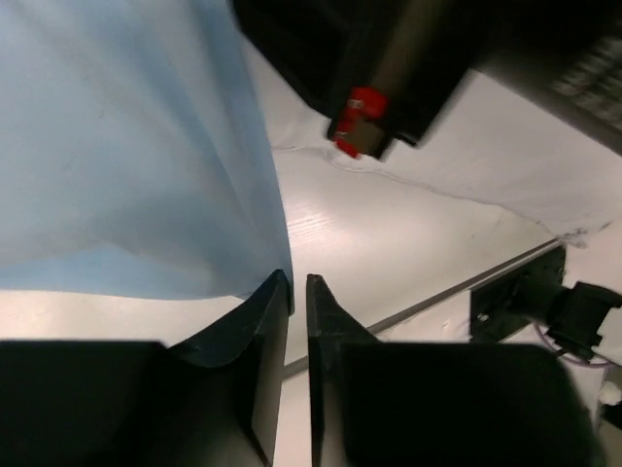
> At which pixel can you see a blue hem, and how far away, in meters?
(126,147), 0.26 metres
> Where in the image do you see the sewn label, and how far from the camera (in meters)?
The camera can't see the sewn label from here.
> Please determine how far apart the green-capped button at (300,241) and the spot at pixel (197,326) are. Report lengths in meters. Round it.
I don't see the green-capped button anywhere in the frame.
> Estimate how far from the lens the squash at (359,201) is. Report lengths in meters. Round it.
No squash in view, so I can't say.
